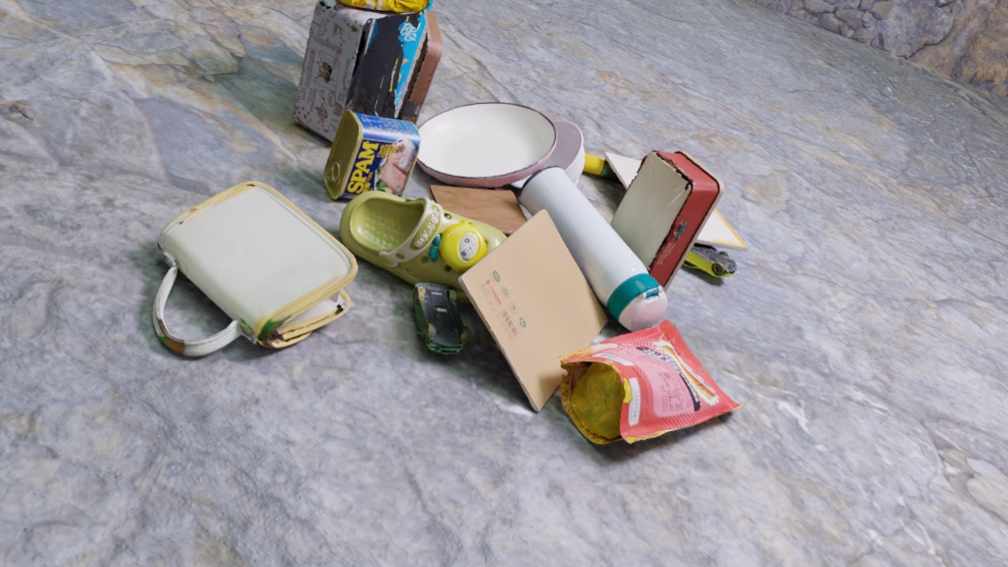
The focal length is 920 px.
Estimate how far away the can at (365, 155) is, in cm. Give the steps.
Edge pixels: (329, 155), (417, 155)
True size parallel to the image plane ≈ 10.2 cm
Apparent size = 417 − 329 = 88 px
Depth = focal length × true size ÷ apparent size = 920 × 10.2 ÷ 88 = 106.6 cm
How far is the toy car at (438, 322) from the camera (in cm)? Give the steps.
Edge pixels: (424, 282), (451, 355)
True size parallel to the image plane ≈ 7.6 cm
Apparent size = √((451 − 424)² + (355 − 282)²) = 78 px
Depth = focal length × true size ÷ apparent size = 920 × 7.6 ÷ 78 = 89.6 cm
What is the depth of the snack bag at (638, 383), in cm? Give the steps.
Edge pixels: (564, 410), (704, 367)
True size parallel to the image plane ≈ 14.6 cm
Apparent size = √((704 − 564)² + (410 − 367)²) = 146 px
Depth = focal length × true size ÷ apparent size = 920 × 14.6 ÷ 146 = 92.0 cm
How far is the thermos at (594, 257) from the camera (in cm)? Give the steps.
Edge pixels: (531, 176), (657, 324)
True size parallel to the image plane ≈ 22.6 cm
Apparent size = √((657 − 531)² + (324 − 176)²) = 194 px
Depth = focal length × true size ÷ apparent size = 920 × 22.6 ÷ 194 = 107.2 cm
